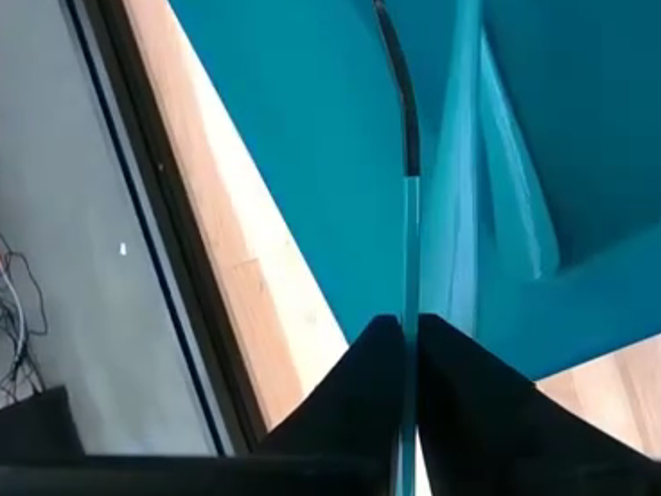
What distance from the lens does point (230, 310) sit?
26.2cm

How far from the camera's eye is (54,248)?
2299mm

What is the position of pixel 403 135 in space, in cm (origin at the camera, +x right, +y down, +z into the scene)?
(2.0, -3.1, 16.0)

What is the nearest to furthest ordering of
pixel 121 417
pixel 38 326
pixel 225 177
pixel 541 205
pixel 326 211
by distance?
pixel 326 211
pixel 541 205
pixel 225 177
pixel 121 417
pixel 38 326

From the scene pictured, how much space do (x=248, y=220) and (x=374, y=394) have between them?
0.579 ft

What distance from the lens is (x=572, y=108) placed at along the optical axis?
0.150m

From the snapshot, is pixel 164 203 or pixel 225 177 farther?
pixel 164 203

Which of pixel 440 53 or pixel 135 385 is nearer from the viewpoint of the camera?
pixel 440 53

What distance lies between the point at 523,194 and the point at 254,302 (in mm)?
131

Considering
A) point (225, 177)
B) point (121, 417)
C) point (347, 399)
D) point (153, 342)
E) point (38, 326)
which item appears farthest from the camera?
point (38, 326)

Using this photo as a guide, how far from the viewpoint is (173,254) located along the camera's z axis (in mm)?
263

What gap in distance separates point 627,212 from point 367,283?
7.2 centimetres

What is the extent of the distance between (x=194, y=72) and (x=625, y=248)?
7.07 inches

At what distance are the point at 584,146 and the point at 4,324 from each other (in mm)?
3018

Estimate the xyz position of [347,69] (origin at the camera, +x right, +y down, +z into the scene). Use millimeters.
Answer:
(5, -51, 165)

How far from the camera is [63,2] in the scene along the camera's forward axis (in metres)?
0.269

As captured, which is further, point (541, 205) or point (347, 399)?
point (541, 205)

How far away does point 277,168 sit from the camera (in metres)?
0.137

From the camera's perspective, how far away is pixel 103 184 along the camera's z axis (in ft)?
6.441

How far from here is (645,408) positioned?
0.156 meters

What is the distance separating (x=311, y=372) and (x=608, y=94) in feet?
0.495

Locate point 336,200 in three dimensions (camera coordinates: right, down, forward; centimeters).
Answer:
(0.2, -1.1, 13.9)

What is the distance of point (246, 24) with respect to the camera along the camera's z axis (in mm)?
152
